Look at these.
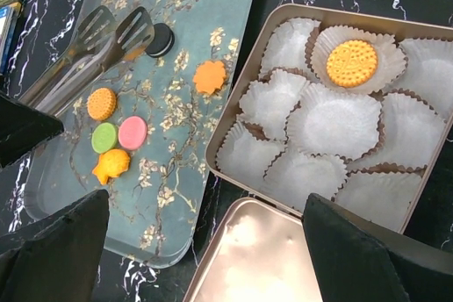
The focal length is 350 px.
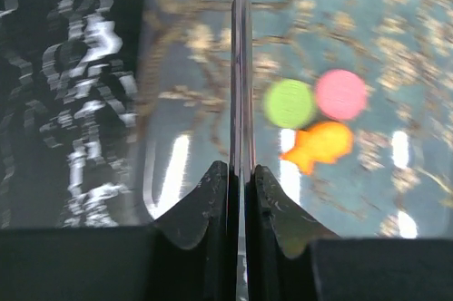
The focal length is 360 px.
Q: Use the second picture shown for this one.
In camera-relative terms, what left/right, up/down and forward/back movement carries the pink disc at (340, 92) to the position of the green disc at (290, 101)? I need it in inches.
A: 1.8 in left, 0.4 in down and 0.2 in back
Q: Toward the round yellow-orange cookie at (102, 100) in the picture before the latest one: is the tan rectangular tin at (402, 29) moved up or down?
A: down
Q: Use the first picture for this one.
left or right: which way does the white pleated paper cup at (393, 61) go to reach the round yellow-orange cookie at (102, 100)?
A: left
